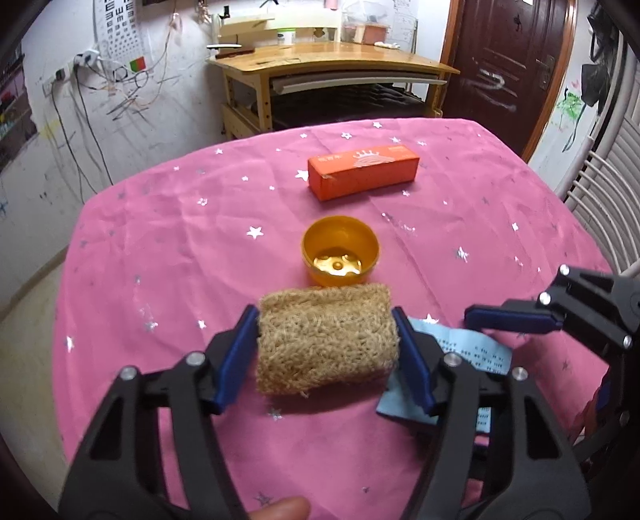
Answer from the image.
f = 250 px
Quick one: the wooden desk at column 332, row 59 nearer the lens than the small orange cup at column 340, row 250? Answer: No.
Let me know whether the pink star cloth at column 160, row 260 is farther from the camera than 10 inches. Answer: No.
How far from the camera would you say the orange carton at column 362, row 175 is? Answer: About 6.8 inches.
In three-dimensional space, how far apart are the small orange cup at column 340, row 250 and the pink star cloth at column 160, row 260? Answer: About 4.8 inches.
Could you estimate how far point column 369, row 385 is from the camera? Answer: About 4.1 inches.
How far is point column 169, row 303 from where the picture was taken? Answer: About 4.9 inches.
